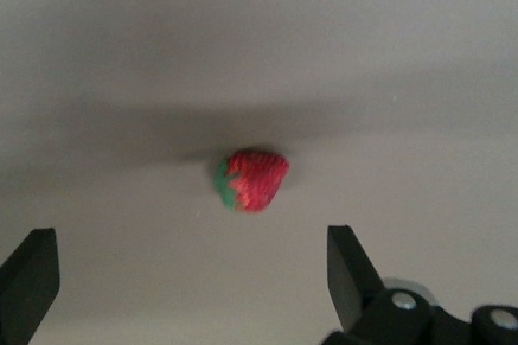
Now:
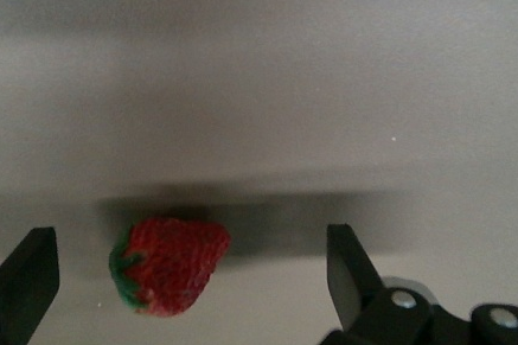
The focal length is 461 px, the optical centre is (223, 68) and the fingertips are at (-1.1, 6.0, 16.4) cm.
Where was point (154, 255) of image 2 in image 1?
[246, 178]
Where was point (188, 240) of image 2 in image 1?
[264, 166]
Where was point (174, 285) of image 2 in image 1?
[257, 193]
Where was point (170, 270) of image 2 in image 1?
[254, 185]
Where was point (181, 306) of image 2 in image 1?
[265, 209]
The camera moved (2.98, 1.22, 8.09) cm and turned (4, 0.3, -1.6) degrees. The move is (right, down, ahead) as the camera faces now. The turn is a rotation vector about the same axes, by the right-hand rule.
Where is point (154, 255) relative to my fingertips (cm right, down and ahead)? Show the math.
In image 1: (246, 178)
Lens distortion: small
Corrected for the turn = (246, 178) rotated by (-4, -0.3, 1.6) degrees = (240, 213)
Shift in x = 240 - 154 = 86 px
Pixels from centre = 240 - 223 = 17 px
Depth = (focal length · move right - pixels from centre · move ahead) / shift = (461 · 2.98 - 17 · 8.09) / 86 = (1373.78 - 137.53) / 86 = 1236.25 / 86 = 14.4 cm
Right of the camera = (x - centre x) · depth / focal length = (154 - 223) · 14.4 / 461 = -2.2 cm
Down from the camera = (y - centre y) · depth / focal length = (255 - 68) · 14.4 / 461 = 5.8 cm
Offset = (right, down, depth) - fingertips = (-2.2, 5.8, 14.4) - (-1.1, 6.0, 16.4) = (-1.1, -0.2, -2.0) cm
Would the fingertips close on that exact spot? yes
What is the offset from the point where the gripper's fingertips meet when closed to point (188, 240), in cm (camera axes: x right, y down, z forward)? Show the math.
In image 1: (264, 166)
Lens distortion: small
Corrected for the turn = (264, 166) rotated by (-4, -0.3, 1.6) degrees = (259, 201)
Shift in x = 259 - 188 = 71 px
Pixels from centre = 259 - 223 = 36 px
Depth = (focal length · move right - pixels from centre · move ahead) / shift = (461 · 2.98 - 36 · 8.09) / 71 = (1373.78 - 291.24) / 71 = 1082.54 / 71 = 15.2 cm
Right of the camera = (x - centre x) · depth / focal length = (188 - 223) · 15.2 / 461 = -1.2 cm
Down from the camera = (y - centre y) · depth / focal length = (240 - 68) · 15.2 / 461 = 5.7 cm
Offset = (right, down, depth) - fingertips = (-1.2, 5.7, 15.2) - (-1.1, 6.0, 16.4) = (-0.1, -0.3, -1.2) cm
Would the fingertips close on that exact spot? yes
